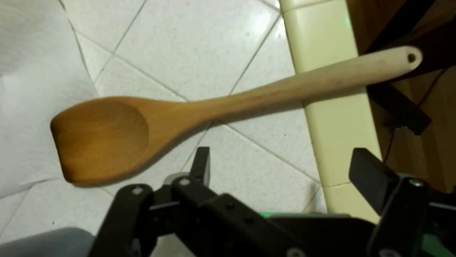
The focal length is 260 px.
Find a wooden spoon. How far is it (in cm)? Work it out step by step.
Position in the image: (113, 131)
Endpoints: (58, 152), (419, 50)
Apparent size = √((419 − 58)² + (152 − 50)²) = 375 px
Actual size ≈ 29.7 cm
Distance from the camera = focal length × actual size ÷ apparent size = 260 × 29.7 ÷ 375 = 20.6 cm
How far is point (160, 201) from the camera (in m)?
0.11
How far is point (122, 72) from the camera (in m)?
0.23
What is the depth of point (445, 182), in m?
1.06
